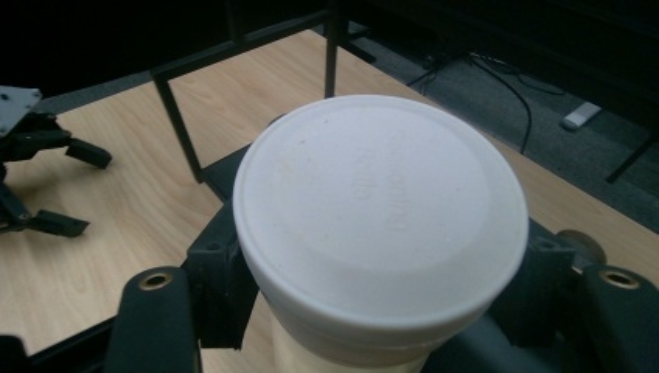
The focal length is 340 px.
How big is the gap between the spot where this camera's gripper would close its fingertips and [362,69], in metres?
0.448

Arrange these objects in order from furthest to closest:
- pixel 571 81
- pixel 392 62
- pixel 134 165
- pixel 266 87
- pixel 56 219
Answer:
pixel 392 62 > pixel 266 87 > pixel 134 165 > pixel 56 219 > pixel 571 81

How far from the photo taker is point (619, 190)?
135.1 cm

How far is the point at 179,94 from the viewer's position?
17.67 inches

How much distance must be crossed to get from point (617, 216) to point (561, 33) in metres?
0.258

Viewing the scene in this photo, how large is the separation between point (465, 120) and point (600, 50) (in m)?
1.483

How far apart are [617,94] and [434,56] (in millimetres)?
1690

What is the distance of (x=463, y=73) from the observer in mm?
1845

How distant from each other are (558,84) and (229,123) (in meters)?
0.336

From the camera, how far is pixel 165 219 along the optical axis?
0.320 m

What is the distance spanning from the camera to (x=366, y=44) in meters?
1.950

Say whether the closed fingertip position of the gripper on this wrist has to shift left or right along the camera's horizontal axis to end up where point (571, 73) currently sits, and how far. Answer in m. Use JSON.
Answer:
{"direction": "right", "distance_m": 0.148}

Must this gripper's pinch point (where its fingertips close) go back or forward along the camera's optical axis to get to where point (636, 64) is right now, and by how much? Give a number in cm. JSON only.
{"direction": "forward", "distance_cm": 7.7}

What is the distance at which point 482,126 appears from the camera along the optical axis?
1558mm

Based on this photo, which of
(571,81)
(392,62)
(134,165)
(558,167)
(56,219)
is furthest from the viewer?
(392,62)

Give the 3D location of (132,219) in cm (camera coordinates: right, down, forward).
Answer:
(-18.5, 3.1, 31.8)

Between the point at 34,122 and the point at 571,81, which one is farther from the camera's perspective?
the point at 34,122

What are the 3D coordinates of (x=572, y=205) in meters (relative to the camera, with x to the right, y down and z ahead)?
(0.266, 0.021, 0.367)

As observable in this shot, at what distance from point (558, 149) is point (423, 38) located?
0.834 meters

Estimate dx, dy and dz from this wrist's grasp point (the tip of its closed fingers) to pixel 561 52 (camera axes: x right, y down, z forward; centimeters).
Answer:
(14.0, -9.3, 10.2)

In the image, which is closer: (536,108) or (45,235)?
(45,235)

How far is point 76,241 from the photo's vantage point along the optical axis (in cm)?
30.0

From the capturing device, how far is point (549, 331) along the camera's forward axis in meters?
0.069

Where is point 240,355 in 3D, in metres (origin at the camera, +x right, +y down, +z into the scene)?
(-0.066, 0.124, 0.248)

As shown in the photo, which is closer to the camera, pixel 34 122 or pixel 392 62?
pixel 34 122

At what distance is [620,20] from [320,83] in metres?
0.349

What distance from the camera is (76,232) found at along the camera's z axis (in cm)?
29.3
